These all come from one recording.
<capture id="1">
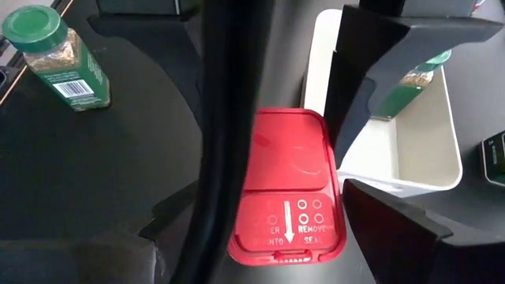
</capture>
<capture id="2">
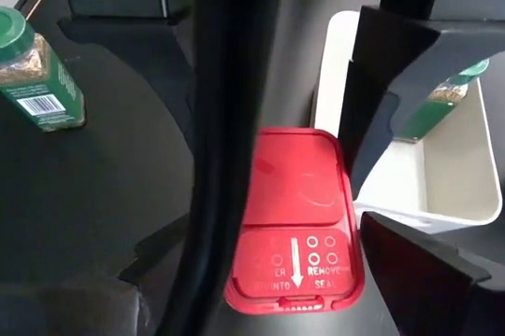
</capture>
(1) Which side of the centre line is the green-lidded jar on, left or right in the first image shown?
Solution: left
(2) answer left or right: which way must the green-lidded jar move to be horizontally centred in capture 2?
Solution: right
